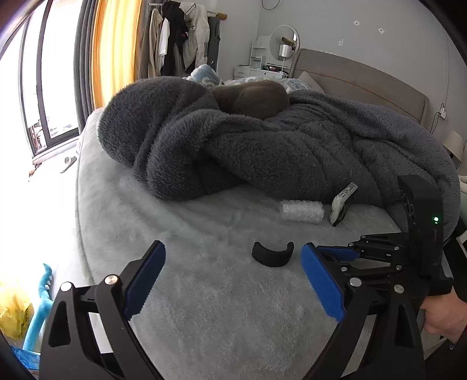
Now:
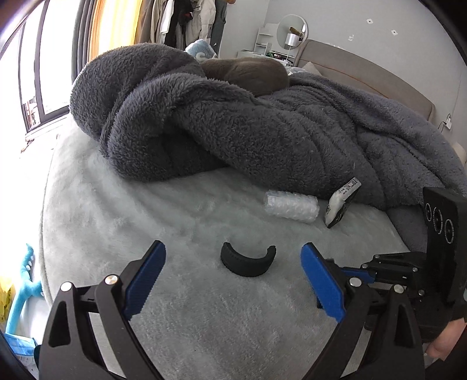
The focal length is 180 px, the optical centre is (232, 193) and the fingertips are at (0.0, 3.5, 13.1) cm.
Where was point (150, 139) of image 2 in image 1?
[186, 166]
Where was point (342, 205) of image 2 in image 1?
[342, 206]
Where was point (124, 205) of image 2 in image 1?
[166, 221]
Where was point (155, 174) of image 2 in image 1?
[189, 194]
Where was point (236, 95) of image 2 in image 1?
[251, 125]
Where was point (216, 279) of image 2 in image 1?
[252, 270]
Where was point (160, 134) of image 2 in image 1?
[193, 161]
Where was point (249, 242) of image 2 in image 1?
[272, 241]
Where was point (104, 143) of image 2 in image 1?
[139, 169]
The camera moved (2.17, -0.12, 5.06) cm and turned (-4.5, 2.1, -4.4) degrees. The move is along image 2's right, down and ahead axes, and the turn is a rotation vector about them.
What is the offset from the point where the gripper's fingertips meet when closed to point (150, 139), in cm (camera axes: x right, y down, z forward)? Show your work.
Same point in image 1: (186, 166)
Lens distortion: too large to triangulate
Estimated depth ≈ 16.4 cm
Right of the camera ≈ -8.3 cm
Down from the camera ≈ -5.5 cm
From the fingertips = (right, down, depth) - fingertips = (-8.3, -5.5, 16.4) - (0.0, 3.5, 13.1) = (-8.3, -9.0, 3.3) cm
Would the fingertips close on that exact spot? no
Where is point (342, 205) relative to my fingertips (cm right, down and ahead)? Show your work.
Same point in image 1: (342, 206)
Lens distortion: too large to triangulate
Estimated depth ≈ 18.9 cm
Right of the camera ≈ 13.4 cm
Down from the camera ≈ 1.4 cm
From the fingertips = (right, down, depth) - fingertips = (13.4, 1.4, 18.9) - (0.0, 3.5, 13.1) = (13.4, -2.1, 5.8) cm
Would the fingertips close on that exact spot? no
